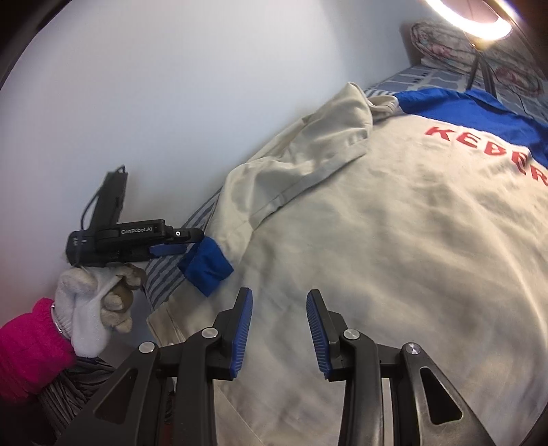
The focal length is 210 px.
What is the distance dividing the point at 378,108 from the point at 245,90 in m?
0.285

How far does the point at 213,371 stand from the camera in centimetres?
6.2

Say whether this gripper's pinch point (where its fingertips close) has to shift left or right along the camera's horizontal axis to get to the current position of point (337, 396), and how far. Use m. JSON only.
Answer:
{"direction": "right", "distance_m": 0.045}

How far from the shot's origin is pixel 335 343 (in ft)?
0.249

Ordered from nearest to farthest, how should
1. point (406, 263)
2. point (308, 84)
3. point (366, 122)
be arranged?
1. point (406, 263)
2. point (366, 122)
3. point (308, 84)

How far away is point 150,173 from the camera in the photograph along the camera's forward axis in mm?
360

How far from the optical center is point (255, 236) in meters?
0.255

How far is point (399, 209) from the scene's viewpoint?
0.619ft

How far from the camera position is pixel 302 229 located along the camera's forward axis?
0.231 metres

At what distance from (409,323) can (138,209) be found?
18.66 inches

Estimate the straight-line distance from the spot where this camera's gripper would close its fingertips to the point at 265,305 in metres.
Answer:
0.068

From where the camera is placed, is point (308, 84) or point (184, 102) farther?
point (308, 84)

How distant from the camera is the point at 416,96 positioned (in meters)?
0.311

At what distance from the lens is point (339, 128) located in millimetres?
301

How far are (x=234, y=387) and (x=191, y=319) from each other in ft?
0.315

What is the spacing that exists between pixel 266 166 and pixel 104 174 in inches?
12.45

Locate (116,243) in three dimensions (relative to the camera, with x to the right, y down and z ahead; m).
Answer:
(-0.166, 0.006, 0.181)

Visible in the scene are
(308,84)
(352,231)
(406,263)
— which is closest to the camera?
(406,263)

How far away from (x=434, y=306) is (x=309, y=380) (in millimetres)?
108

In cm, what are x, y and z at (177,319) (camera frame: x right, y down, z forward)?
(-11.3, 9.8, 22.1)

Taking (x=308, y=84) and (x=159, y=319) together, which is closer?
(x=159, y=319)

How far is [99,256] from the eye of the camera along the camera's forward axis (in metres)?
0.178

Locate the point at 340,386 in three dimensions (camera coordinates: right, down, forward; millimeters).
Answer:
(49, 105, 116)

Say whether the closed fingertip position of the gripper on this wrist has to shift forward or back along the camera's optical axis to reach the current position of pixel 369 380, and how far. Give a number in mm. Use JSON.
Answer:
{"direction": "back", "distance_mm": 75}

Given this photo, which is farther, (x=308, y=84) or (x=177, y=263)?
(x=308, y=84)

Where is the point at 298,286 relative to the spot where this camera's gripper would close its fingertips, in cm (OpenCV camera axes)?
(2.4, 0.8, 6.1)

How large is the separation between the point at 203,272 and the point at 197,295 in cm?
3.1
